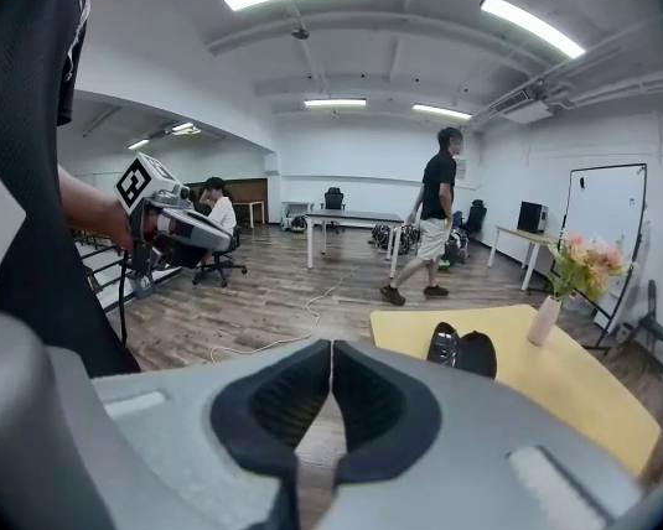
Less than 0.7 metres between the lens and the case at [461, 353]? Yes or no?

Yes

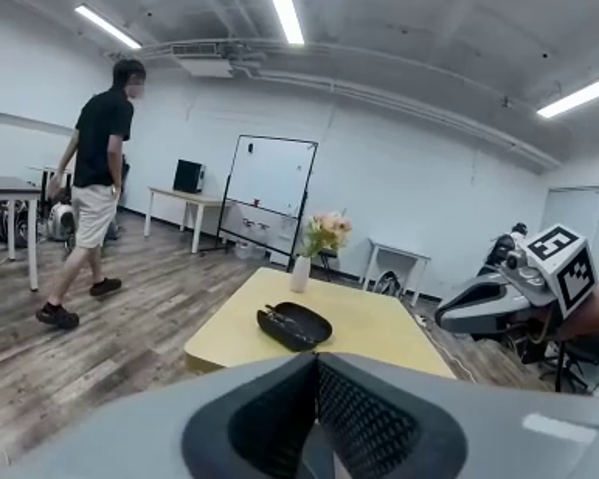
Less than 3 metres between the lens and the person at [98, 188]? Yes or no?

Yes

